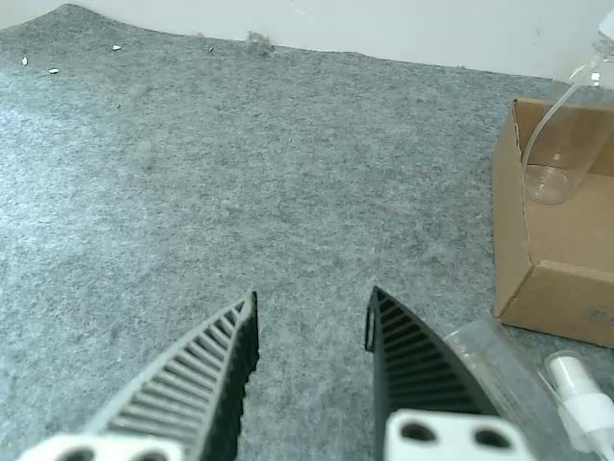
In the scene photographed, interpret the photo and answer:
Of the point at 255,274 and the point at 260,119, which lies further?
the point at 260,119

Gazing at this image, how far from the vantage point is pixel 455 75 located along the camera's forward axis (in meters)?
0.44

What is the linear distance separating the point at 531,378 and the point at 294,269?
14.9 cm

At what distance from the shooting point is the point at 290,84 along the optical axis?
42.7cm

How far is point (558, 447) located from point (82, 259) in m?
0.29

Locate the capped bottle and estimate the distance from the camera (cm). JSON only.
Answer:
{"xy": [567, 144], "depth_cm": 31.2}

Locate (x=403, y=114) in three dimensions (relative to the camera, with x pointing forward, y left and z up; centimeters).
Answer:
(39.6, -9.0, 10.9)

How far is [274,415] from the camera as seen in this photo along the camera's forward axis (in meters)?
0.22

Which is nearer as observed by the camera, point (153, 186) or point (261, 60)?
point (153, 186)

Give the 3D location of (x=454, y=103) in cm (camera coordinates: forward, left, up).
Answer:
(41.2, -14.1, 12.4)

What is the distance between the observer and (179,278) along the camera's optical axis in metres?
0.28

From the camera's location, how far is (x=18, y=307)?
0.26m

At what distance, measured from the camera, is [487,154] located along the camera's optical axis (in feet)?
1.20

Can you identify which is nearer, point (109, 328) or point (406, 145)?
point (109, 328)

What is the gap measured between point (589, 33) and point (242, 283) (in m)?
0.42

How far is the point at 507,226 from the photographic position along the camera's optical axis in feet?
0.92

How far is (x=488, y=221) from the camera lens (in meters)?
0.32

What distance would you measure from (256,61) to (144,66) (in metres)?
0.12
